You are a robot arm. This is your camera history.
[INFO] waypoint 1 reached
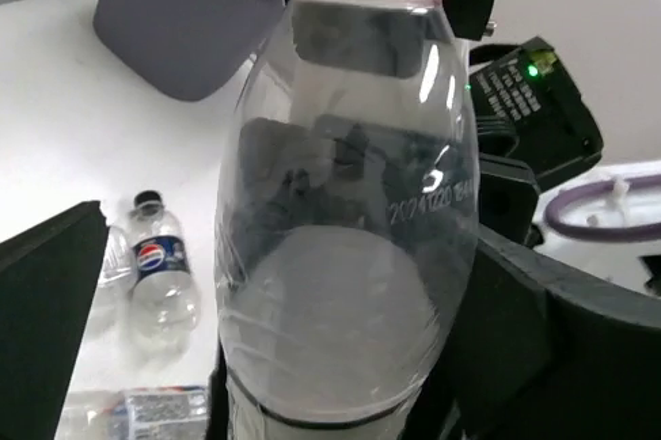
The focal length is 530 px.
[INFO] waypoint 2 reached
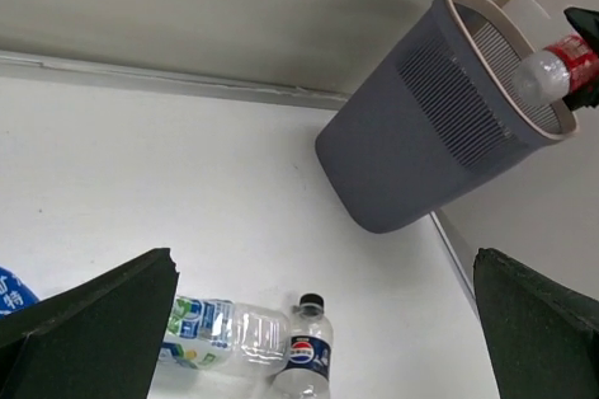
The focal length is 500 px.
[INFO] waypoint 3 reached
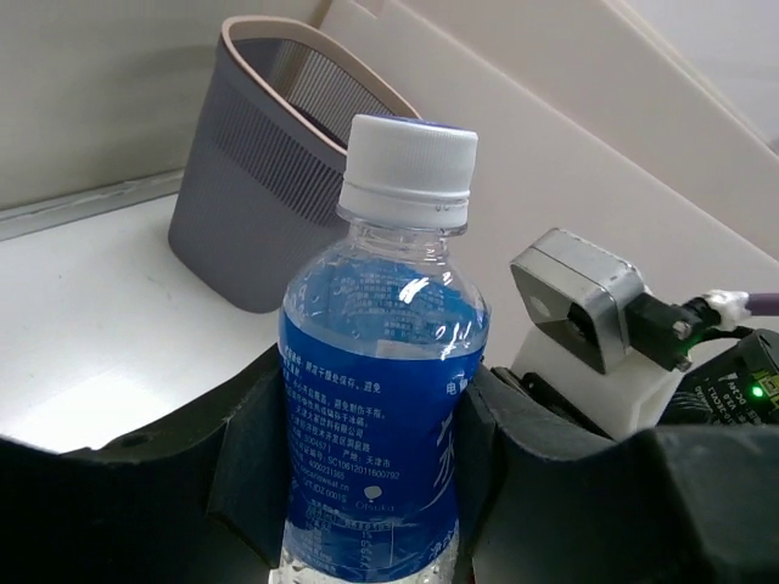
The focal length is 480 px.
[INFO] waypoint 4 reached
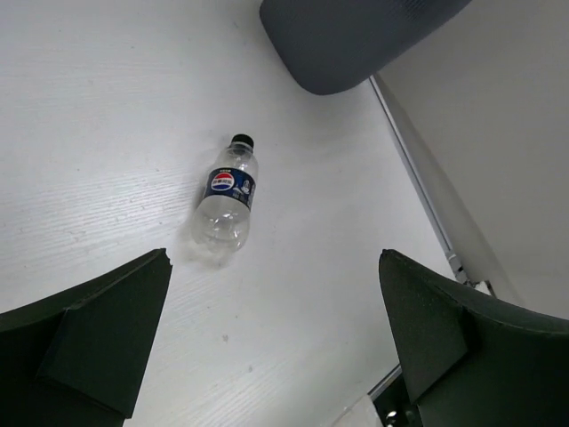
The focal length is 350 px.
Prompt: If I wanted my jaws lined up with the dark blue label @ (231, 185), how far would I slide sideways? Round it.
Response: left: 5 cm

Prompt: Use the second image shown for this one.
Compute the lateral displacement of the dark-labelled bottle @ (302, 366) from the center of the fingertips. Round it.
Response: left: 3 cm

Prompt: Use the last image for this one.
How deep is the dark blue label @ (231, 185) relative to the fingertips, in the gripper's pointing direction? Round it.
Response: ~19 cm

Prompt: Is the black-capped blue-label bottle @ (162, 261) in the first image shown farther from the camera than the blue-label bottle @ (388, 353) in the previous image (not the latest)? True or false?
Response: true

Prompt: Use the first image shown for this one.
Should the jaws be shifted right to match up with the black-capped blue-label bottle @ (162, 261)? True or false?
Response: false

